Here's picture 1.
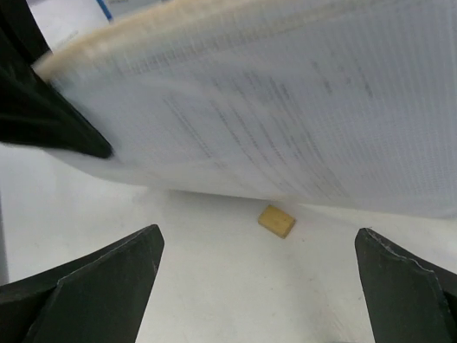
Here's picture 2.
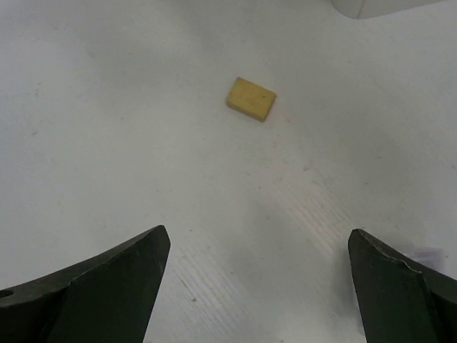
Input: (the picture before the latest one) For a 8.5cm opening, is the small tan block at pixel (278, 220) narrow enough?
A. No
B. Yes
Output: B
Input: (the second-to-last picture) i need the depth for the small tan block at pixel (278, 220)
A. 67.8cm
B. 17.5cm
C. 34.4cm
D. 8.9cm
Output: C
